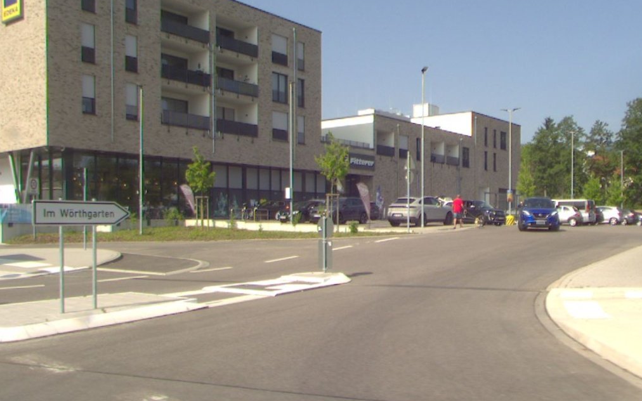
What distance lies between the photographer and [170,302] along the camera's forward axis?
1189 cm

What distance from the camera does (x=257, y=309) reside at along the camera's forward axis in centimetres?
1182

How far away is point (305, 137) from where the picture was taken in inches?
2194

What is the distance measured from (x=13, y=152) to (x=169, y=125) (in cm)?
978

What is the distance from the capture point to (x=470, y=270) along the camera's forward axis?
17456 millimetres

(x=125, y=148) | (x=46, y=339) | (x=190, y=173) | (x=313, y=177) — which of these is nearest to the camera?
(x=46, y=339)

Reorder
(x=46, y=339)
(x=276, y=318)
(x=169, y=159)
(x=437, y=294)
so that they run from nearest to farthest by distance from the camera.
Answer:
(x=46, y=339) → (x=276, y=318) → (x=437, y=294) → (x=169, y=159)

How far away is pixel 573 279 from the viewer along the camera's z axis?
1424 cm

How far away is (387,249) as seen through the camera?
2403 cm

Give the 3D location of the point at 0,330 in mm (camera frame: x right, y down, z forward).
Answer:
(-4581, 1815, 9579)

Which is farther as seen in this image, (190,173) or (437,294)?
(190,173)

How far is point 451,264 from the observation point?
19394 mm

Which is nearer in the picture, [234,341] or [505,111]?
[234,341]

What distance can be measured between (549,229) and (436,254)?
12403mm

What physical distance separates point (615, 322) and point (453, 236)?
18765mm

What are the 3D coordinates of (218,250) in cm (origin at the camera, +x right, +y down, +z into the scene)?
(-426, 208, 2712)

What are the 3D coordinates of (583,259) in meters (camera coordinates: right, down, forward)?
(8.45, 1.81, 19.14)

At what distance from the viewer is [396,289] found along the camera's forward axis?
47.9ft

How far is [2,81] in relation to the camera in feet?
143

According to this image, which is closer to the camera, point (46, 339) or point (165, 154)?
point (46, 339)

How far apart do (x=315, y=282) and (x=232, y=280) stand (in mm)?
2932

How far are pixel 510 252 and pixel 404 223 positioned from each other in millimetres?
12622

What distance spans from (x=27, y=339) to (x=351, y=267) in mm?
11284
